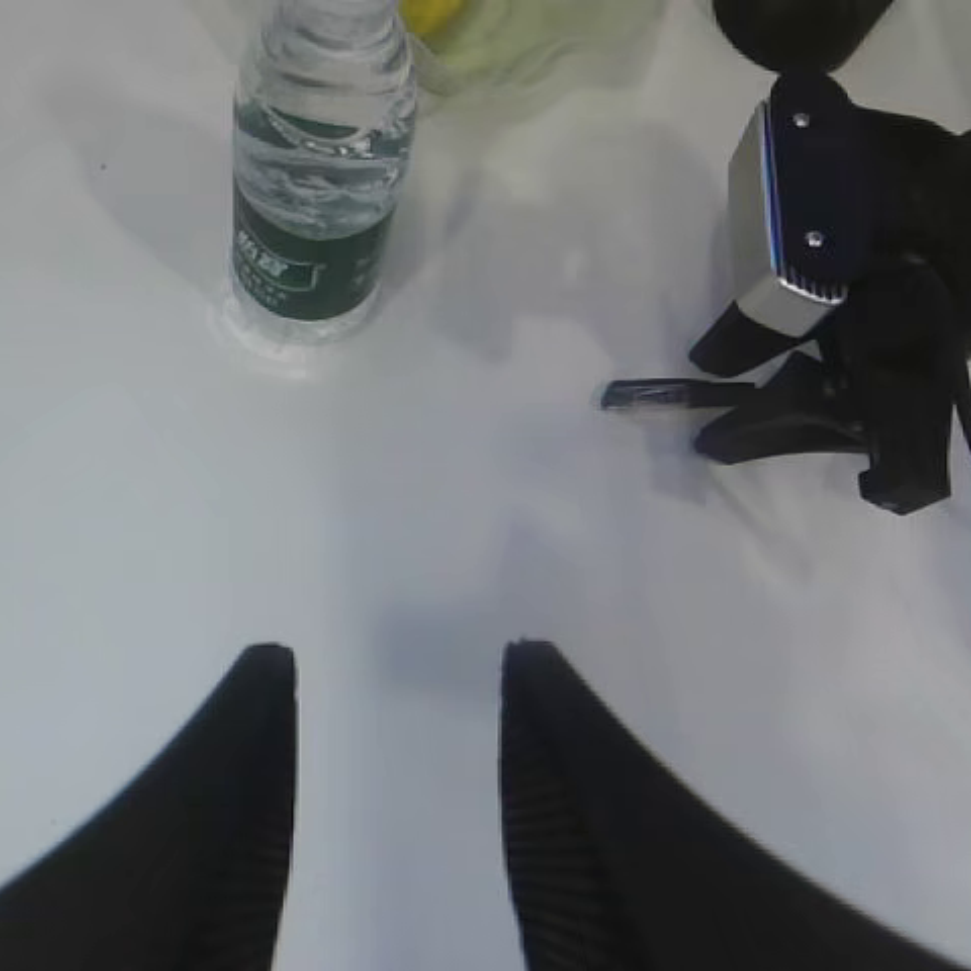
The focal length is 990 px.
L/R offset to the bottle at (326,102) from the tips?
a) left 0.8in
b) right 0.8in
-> a) left 0.8in
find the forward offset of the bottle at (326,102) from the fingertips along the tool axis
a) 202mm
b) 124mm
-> a) 202mm
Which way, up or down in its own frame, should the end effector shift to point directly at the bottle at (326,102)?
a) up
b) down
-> a) up
